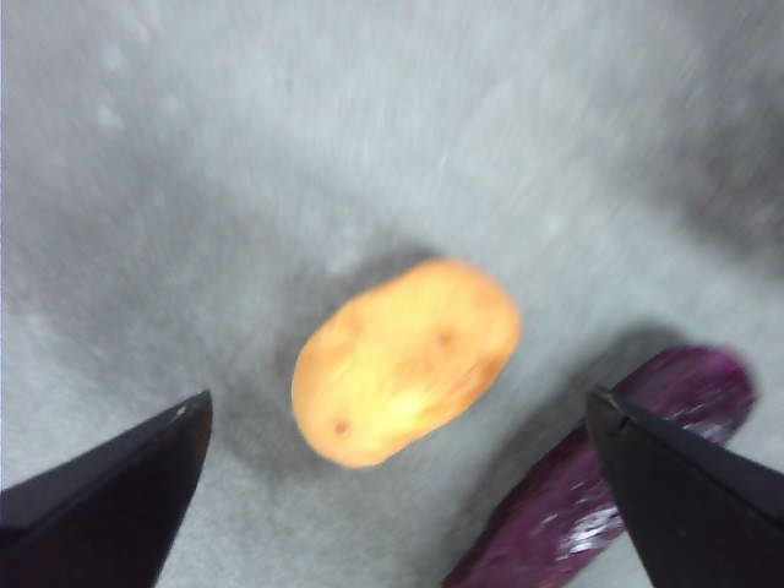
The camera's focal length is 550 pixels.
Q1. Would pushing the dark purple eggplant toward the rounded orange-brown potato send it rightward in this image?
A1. no

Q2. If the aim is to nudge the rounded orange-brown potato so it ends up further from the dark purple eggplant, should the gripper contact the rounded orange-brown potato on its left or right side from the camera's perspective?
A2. right

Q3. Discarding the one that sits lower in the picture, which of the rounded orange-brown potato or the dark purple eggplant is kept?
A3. the rounded orange-brown potato

